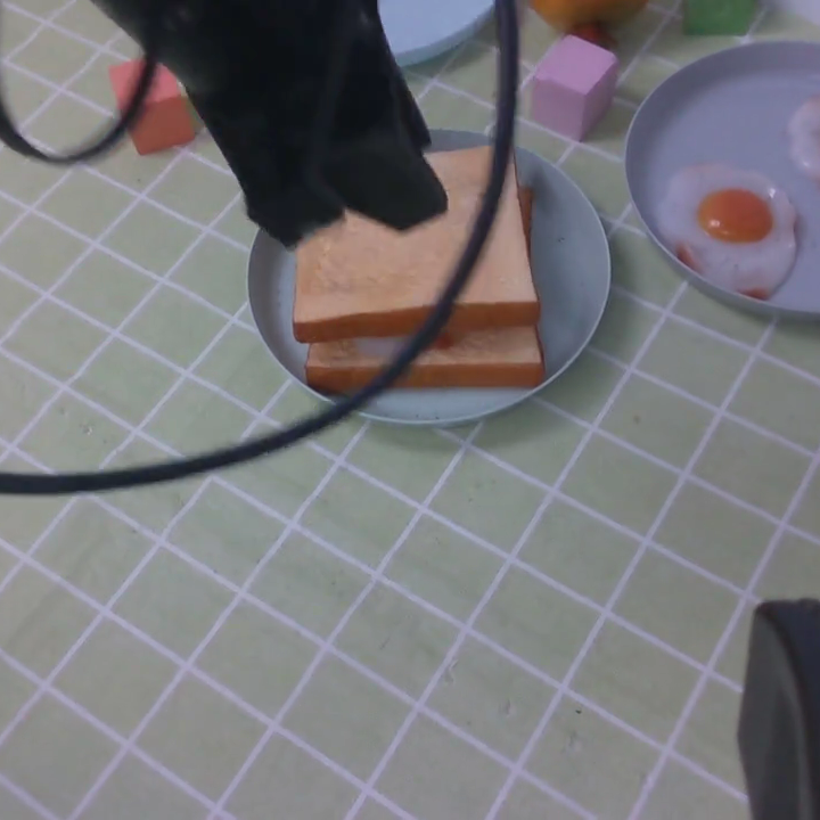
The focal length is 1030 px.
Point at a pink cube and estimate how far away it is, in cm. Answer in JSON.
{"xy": [575, 84], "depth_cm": 56.1}
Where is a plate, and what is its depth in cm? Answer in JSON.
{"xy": [570, 251], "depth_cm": 54.4}
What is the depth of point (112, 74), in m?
0.582
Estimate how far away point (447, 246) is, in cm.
49.6
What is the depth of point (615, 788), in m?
0.418
